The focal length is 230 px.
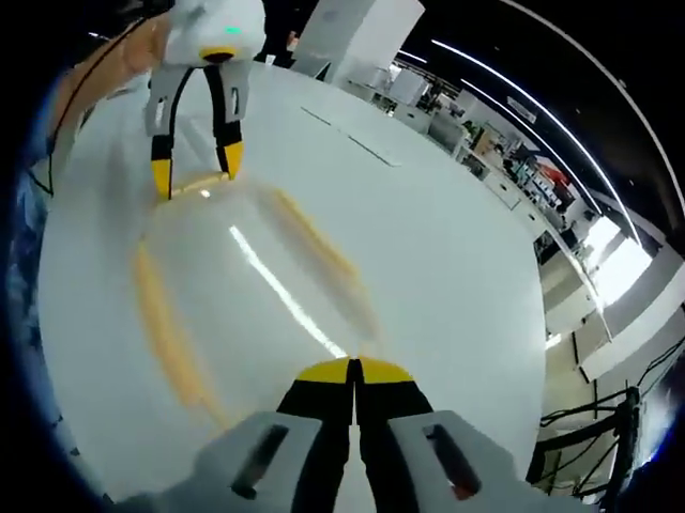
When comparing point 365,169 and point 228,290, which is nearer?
point 228,290

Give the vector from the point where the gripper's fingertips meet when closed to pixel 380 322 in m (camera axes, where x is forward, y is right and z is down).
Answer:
(0.051, 0.009, -0.005)

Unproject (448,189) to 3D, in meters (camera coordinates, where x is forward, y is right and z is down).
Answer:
(0.493, 0.225, -0.171)

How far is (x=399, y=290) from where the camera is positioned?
0.692ft

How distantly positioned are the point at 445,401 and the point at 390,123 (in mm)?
887

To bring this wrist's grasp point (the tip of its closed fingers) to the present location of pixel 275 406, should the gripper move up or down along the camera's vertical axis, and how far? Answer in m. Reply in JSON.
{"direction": "down", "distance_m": 0.031}

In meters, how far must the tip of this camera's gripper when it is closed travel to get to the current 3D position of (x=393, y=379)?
0.048

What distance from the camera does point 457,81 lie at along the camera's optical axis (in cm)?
392.5

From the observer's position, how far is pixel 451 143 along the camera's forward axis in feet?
5.847

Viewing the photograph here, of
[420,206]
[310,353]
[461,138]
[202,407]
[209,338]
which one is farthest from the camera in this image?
[461,138]

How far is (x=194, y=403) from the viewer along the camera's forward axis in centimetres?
8.4

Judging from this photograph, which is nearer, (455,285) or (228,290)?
(228,290)

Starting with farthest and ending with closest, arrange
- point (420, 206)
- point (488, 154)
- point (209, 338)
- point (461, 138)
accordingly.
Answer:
point (488, 154), point (461, 138), point (420, 206), point (209, 338)

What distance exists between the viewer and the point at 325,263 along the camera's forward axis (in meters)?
0.193

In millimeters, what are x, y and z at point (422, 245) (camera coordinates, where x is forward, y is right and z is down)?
(278, 85, -19)

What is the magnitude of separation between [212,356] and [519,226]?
3.109ft

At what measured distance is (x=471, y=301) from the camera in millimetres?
250

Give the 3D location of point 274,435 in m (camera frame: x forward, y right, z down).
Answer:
(0.047, -0.023, 0.050)

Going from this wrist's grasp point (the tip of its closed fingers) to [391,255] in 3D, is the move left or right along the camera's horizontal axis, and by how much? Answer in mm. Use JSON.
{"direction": "right", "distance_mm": 27}

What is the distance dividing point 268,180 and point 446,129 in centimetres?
215.0

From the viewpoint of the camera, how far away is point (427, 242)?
28.8 cm

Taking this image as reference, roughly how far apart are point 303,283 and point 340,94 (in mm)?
1045

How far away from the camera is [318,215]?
0.230 m

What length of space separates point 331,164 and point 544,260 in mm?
3963

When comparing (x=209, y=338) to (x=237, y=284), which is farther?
(x=237, y=284)

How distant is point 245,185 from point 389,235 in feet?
0.564

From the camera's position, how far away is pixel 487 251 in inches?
14.62
